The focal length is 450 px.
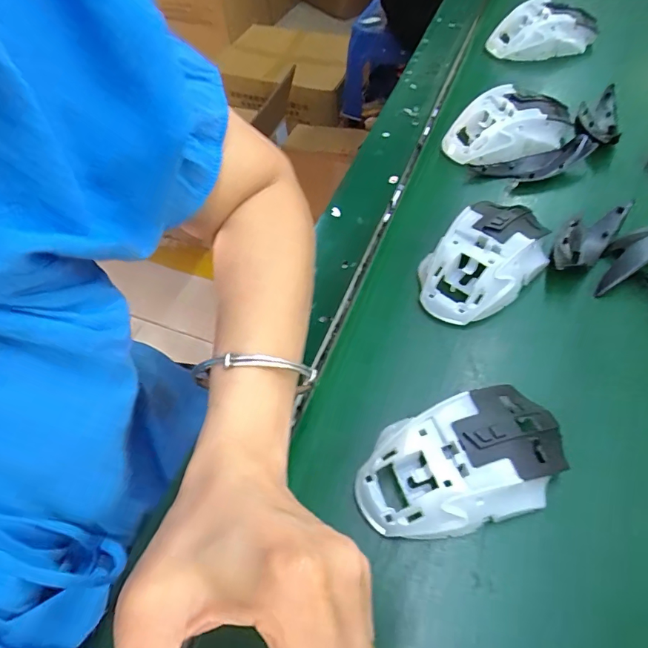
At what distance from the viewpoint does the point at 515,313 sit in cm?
31.6

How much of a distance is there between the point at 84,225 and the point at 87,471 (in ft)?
0.36

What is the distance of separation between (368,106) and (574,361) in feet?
3.99

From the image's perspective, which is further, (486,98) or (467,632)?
(486,98)

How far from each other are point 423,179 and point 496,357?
0.609 ft

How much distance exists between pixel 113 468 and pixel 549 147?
1.346 feet

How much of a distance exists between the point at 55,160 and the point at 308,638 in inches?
7.22

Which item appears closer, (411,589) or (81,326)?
(81,326)

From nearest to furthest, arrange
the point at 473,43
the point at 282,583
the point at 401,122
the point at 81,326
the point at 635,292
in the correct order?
the point at 282,583, the point at 81,326, the point at 635,292, the point at 401,122, the point at 473,43

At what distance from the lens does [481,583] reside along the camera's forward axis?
22.8cm

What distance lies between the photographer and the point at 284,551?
0.487ft

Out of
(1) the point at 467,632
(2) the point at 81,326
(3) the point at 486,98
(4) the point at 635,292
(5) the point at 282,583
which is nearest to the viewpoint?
(5) the point at 282,583

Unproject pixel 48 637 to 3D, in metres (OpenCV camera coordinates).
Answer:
(-0.121, 0.138, 0.199)

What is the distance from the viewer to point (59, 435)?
187mm

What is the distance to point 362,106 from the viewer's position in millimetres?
1354

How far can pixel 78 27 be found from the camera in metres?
0.17

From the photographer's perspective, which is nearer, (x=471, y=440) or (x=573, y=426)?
(x=471, y=440)

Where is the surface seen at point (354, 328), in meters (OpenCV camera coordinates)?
(0.024, 0.004, 0.355)

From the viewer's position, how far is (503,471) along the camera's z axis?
0.23 m

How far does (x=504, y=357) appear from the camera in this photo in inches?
12.51

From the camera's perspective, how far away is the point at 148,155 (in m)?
0.20

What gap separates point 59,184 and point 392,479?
215mm

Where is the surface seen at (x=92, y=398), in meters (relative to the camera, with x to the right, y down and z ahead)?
(-0.101, 0.032, 0.197)
